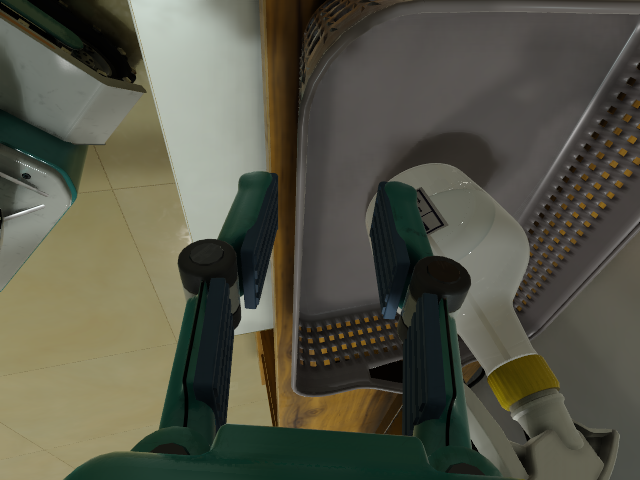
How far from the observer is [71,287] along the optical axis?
35.56 inches

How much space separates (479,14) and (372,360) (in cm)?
30.2

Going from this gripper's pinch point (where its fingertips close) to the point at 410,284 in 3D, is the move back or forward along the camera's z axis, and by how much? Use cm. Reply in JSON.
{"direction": "back", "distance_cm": 3.0}

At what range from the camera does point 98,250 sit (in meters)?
0.843

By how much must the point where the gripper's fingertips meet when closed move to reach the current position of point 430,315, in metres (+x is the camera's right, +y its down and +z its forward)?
(0.024, 0.022, -0.044)

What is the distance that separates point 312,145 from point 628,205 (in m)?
0.232

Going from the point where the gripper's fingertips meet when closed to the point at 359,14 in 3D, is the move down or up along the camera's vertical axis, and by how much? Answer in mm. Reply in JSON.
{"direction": "up", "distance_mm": 76}

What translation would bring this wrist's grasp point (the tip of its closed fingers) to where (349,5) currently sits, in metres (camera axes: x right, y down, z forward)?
(0.010, -0.089, 0.020)

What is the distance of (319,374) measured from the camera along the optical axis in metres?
0.375

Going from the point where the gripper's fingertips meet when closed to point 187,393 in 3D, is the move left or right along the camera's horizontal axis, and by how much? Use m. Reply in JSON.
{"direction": "left", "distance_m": 0.028}

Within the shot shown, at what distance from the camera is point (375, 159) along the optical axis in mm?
271

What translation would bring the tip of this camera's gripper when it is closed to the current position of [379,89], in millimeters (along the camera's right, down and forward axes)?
(33, -85, 96)

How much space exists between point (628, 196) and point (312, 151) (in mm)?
229

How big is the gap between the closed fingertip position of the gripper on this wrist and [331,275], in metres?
0.227

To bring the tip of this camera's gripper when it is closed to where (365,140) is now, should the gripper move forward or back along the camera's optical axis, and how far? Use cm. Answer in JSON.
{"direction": "forward", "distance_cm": 12.1}

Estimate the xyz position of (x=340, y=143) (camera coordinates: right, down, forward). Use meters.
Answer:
(0.013, -0.062, 0.254)

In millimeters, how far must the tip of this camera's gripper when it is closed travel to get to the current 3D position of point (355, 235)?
192

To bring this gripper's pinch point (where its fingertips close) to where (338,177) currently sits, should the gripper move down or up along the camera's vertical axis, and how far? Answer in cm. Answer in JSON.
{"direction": "up", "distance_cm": 3.9}

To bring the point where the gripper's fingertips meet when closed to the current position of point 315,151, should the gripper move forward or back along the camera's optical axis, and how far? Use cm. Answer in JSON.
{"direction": "forward", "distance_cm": 11.7}

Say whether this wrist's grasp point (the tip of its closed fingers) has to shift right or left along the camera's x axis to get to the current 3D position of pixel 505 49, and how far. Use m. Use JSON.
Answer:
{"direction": "right", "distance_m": 0.109}
